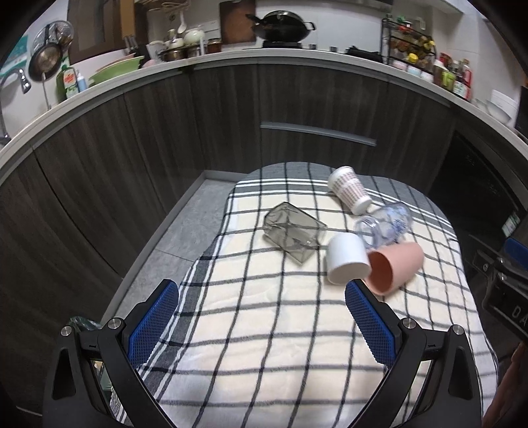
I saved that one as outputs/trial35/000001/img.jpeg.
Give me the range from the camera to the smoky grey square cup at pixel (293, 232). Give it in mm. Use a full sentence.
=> The smoky grey square cup at pixel (293, 232) is at a depth of 318 mm.
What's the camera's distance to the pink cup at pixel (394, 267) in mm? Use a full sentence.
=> The pink cup at pixel (394, 267) is at a depth of 244 mm.
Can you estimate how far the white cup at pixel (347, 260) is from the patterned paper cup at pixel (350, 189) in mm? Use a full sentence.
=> In the real scene, the patterned paper cup at pixel (350, 189) and the white cup at pixel (347, 260) are separated by 190 mm, point to point.
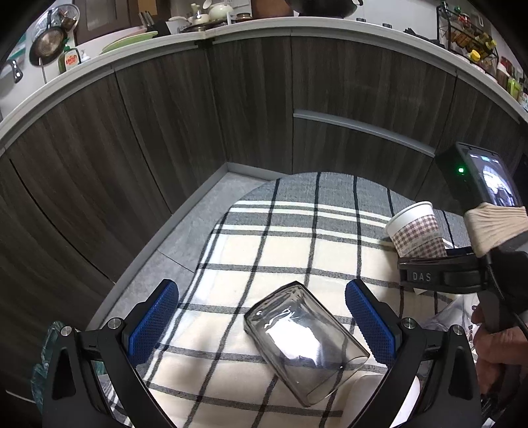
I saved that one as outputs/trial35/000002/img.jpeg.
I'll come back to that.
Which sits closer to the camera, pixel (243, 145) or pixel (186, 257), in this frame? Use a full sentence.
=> The nearer to the camera, of pixel (243, 145) and pixel (186, 257), is pixel (186, 257).
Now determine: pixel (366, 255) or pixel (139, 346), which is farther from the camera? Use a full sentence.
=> Measured from the camera, the farther of pixel (366, 255) and pixel (139, 346) is pixel (366, 255).
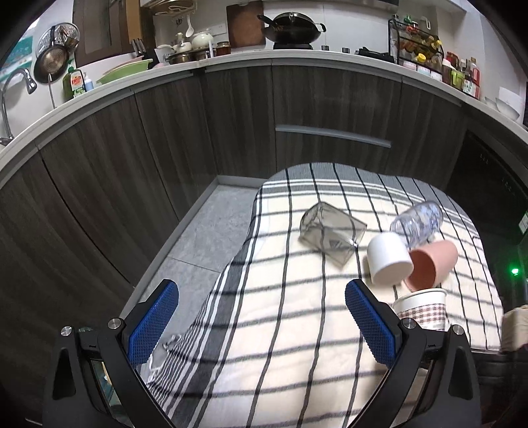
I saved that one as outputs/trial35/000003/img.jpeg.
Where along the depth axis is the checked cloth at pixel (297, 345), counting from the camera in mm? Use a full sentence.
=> Measured from the camera, the checked cloth at pixel (297, 345) is 220 mm away.
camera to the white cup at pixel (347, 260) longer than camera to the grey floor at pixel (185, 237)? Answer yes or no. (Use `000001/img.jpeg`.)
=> No
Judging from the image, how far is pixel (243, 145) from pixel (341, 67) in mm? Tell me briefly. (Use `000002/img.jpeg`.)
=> The 3D distance between pixel (243, 145) and pixel (341, 67) comes to 614 mm.
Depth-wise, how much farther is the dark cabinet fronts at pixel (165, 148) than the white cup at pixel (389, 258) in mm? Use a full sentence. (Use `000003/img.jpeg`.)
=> The dark cabinet fronts at pixel (165, 148) are more remote from the camera than the white cup at pixel (389, 258) by 525 mm.
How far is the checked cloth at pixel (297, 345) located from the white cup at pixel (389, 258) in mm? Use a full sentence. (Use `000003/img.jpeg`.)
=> distance from the checked cloth at pixel (297, 345) to the white cup at pixel (389, 258) is roughly 167 mm
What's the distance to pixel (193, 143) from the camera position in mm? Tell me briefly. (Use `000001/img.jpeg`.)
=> The picture puts pixel (193, 143) at a depth of 1073 mm.
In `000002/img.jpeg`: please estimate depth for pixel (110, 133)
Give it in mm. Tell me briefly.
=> The z-distance from the camera to pixel (110, 133) is 452 mm.
